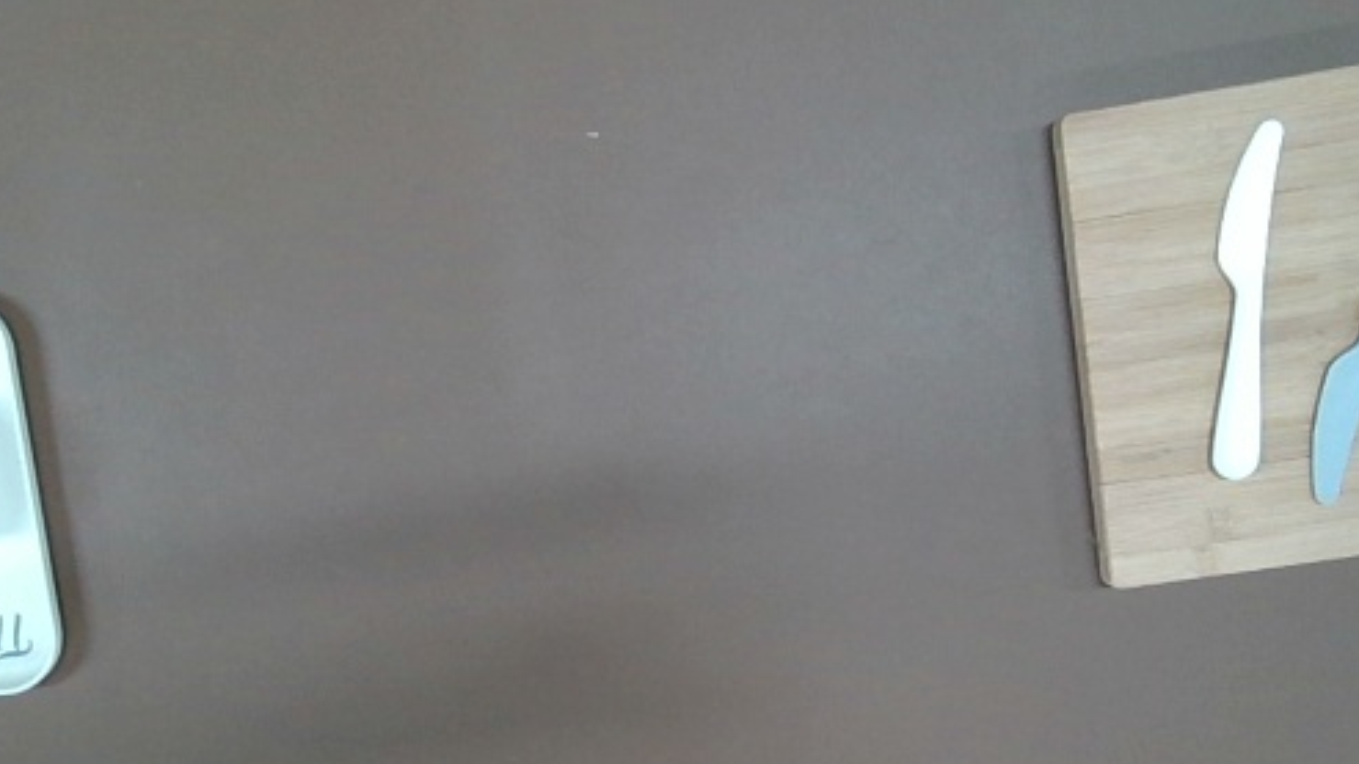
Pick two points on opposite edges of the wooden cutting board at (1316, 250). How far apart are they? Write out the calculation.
Actual size ≈ 23.7 cm
Endpoints: (1294, 79), (1357, 552)
Size in the image = √((1357 - 1294)² + (552 - 79)²) = 477 px
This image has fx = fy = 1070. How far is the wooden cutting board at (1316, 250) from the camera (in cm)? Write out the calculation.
Distance from the camera = focal length × actual size / size in the image = 1070 × 23.7 / 477 = 53.2 cm
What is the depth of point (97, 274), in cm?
56.3
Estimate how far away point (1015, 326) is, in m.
0.544
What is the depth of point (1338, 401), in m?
0.529
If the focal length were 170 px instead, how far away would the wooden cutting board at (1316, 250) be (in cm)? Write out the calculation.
Distance from the camera = focal length × actual size / size in the image = 170 × 23.7 / 477 = 8.4 cm
